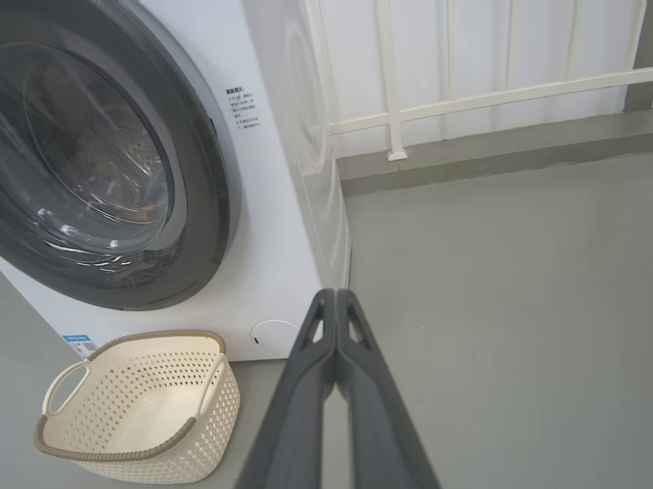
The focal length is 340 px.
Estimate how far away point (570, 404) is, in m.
0.449
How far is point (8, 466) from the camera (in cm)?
57.4
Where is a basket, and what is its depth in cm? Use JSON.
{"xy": [139, 426], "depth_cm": 59.9}
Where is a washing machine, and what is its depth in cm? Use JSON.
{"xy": [169, 153], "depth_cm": 38.4}
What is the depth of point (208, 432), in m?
0.462
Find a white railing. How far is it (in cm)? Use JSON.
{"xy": [568, 87], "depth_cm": 100.5}
